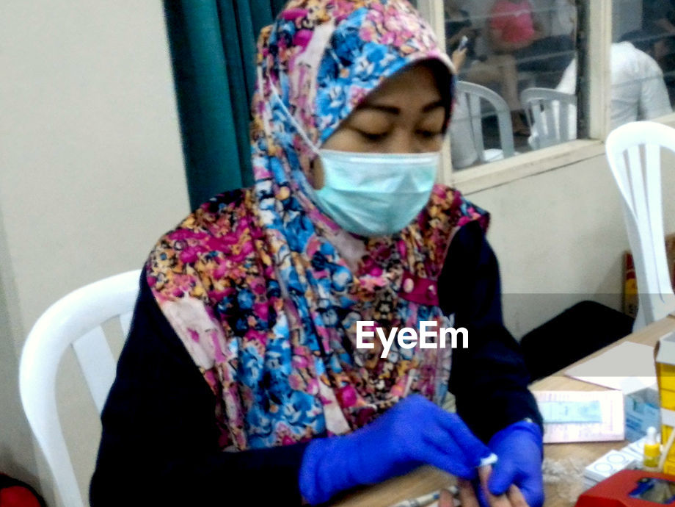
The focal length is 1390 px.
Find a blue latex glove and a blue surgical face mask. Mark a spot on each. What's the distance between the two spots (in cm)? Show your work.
Blue latex glove: pixel (389, 449), depth ≈ 127.1 cm
Blue surgical face mask: pixel (369, 184), depth ≈ 140.4 cm
Gap across the image ≈ 25.8 cm
Depth gap = 140.4 − 127.1 = 13.3 cm
Straight-line distance = √(gap across the image² + depth gap²) = √(25.8² + 13.3²) = 29.0 cm
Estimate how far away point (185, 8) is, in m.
2.002
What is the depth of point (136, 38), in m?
1.922
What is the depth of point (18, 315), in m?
1.883
